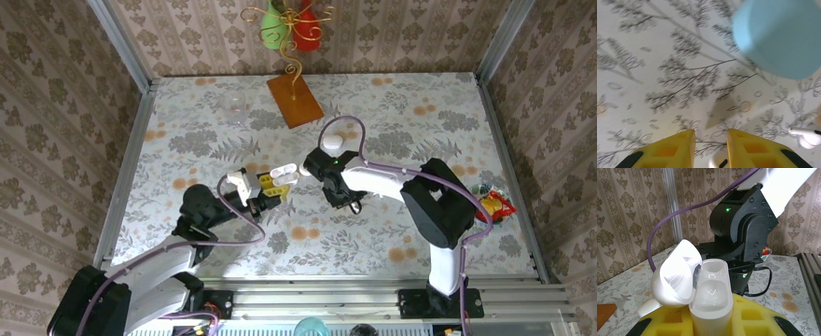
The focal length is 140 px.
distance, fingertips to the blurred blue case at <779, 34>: 3 in
